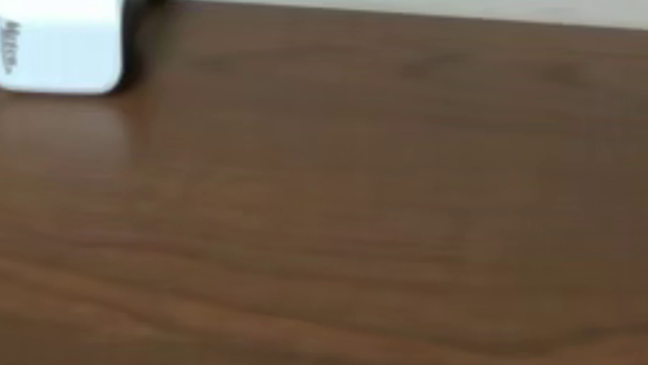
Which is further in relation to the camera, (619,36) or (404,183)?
(619,36)

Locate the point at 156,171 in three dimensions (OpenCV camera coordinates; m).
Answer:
(-0.089, -0.006, 0.425)

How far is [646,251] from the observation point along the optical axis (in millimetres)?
391

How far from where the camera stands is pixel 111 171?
422mm

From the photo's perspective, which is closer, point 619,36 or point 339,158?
point 339,158

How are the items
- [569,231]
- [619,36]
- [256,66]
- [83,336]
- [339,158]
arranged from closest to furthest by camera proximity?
[83,336]
[569,231]
[339,158]
[256,66]
[619,36]

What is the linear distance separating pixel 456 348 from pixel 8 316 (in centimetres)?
18.4

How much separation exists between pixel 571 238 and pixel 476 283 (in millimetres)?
59

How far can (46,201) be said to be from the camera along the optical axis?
39.7cm

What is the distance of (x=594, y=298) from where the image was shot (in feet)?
1.187

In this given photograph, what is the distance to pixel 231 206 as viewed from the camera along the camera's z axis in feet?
1.323

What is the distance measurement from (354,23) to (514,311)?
0.955 ft

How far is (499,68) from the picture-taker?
1.759 ft

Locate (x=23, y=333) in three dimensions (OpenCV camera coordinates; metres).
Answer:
(-0.122, 0.062, 0.325)

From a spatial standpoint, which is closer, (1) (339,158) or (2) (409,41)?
(1) (339,158)

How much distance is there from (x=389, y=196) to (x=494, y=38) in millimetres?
208

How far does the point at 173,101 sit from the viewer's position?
48.5 centimetres

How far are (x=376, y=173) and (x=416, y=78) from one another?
0.110 m

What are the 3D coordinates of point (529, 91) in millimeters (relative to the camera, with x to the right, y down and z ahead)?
(124, -57, 512)

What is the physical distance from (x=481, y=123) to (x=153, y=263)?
214 millimetres

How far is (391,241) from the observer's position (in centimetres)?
38.6

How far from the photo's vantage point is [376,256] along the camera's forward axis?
0.377 metres

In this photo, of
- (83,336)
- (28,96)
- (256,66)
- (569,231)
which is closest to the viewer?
(83,336)
